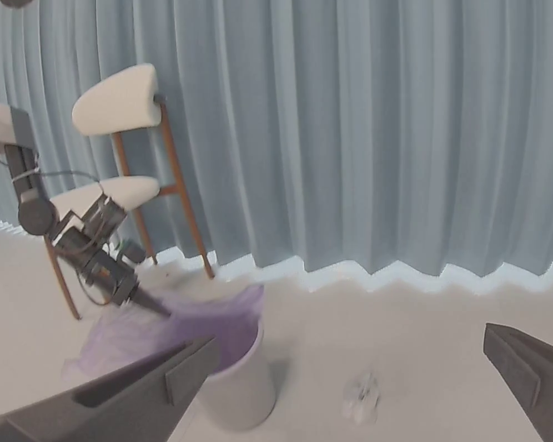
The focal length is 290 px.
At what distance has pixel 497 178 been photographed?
678 mm

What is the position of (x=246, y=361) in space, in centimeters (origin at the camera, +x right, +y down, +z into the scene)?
(-6.2, 25.0, 50.3)

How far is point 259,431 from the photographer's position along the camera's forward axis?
55.5 cm

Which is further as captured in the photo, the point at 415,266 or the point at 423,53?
the point at 415,266

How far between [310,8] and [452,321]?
101.1 centimetres

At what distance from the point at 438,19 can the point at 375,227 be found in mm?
654

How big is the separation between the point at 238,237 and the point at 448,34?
3.133 ft

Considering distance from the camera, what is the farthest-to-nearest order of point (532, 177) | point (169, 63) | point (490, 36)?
point (169, 63)
point (532, 177)
point (490, 36)

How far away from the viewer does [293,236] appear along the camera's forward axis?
105.9cm

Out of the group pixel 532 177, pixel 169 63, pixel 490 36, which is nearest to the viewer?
pixel 490 36

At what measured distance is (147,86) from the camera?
0.826 meters

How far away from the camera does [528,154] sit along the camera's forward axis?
618 mm

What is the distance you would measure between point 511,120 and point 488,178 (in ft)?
0.620

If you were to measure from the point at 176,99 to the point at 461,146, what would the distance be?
925 mm

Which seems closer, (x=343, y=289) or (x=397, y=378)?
(x=397, y=378)

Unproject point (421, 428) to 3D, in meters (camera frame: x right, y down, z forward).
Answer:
(0.275, 0.451, 0.483)

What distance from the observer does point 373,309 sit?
32.69 inches

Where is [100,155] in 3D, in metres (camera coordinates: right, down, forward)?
(-0.767, -0.259, 1.178)

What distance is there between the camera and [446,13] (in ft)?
1.784

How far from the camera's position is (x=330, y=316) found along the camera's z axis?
0.833 m

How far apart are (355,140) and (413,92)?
220mm

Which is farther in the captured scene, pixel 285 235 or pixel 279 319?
pixel 285 235

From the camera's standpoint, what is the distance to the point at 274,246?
3.576 feet
